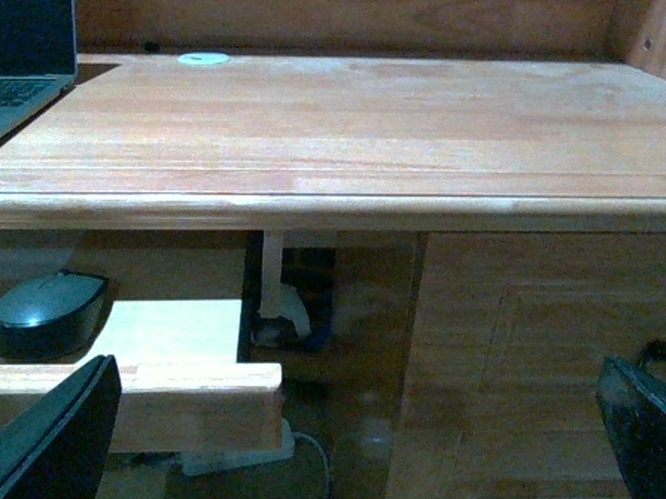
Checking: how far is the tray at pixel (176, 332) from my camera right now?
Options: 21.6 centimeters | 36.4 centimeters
36.4 centimeters

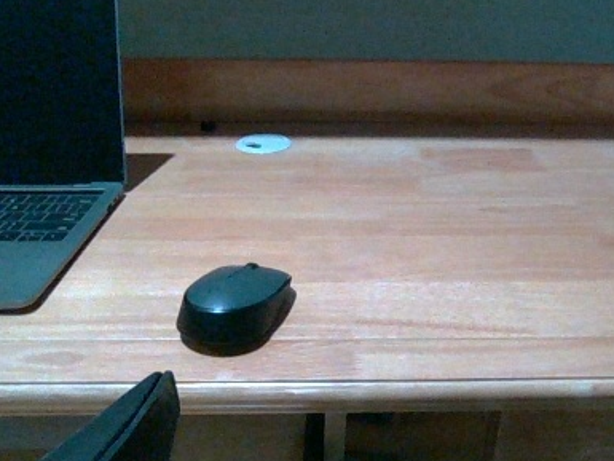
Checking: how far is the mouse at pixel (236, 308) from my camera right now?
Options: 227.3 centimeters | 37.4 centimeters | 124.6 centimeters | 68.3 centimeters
37.4 centimeters

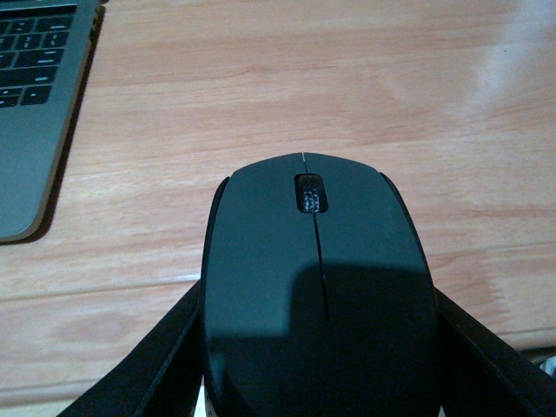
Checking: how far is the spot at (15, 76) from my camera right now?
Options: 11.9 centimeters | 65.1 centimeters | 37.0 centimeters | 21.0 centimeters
21.0 centimeters

